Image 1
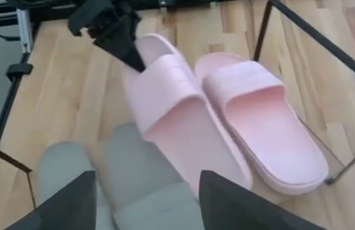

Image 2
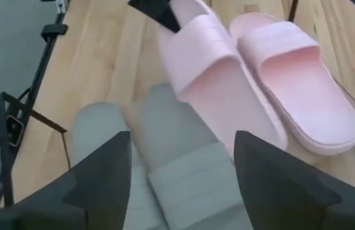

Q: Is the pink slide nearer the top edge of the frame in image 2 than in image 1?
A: yes
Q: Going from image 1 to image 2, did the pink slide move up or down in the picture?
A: up
